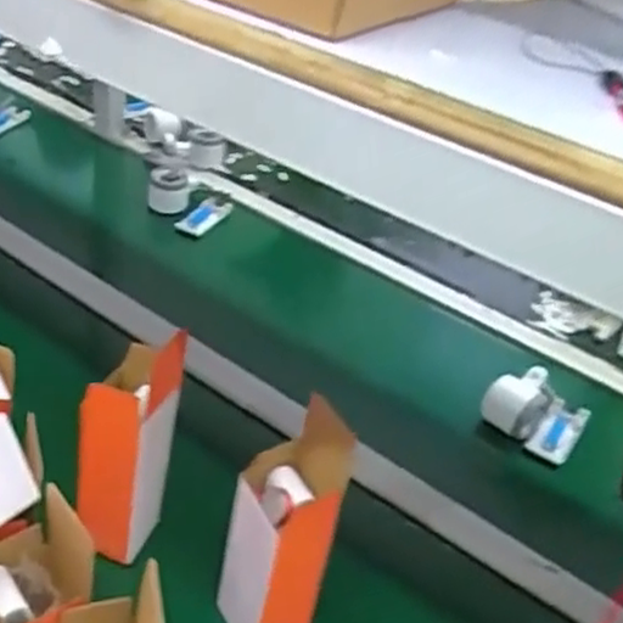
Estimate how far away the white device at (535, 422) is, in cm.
96.7
